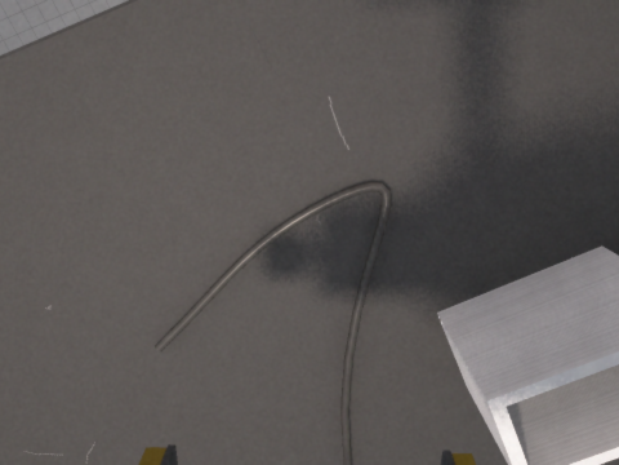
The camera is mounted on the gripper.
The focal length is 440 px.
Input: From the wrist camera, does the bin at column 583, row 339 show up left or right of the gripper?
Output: right
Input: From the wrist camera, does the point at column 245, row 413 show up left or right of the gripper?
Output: left
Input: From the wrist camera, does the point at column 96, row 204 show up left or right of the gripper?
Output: left
